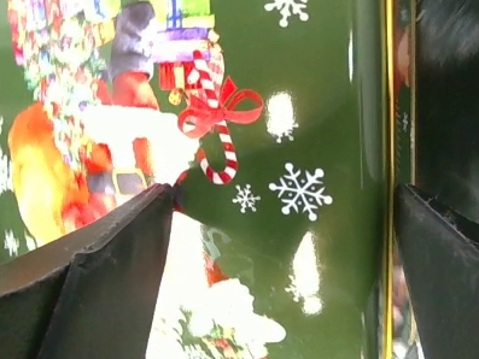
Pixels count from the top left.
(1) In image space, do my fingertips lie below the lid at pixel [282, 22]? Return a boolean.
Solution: True
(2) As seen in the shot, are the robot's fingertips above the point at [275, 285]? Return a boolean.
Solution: True
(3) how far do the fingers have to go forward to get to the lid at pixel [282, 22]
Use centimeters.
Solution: 2.1
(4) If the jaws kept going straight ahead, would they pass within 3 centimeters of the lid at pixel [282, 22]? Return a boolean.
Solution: False
